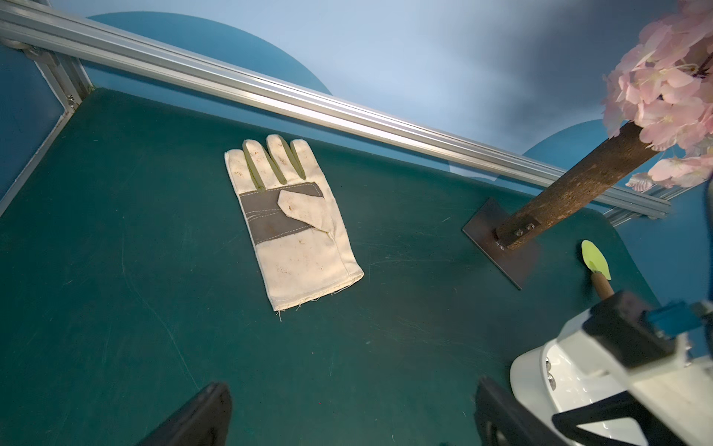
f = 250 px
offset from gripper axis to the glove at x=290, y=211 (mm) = left: 85; down: 36
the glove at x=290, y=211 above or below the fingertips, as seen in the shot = above
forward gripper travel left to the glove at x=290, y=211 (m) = 0.26
